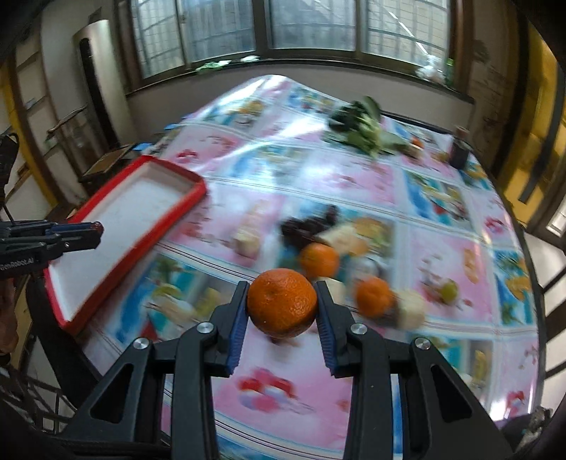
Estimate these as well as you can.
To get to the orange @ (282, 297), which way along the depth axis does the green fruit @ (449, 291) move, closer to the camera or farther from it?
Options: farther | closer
closer
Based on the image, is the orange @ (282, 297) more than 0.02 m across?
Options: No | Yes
Yes
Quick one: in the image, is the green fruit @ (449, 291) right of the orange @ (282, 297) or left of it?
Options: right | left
right
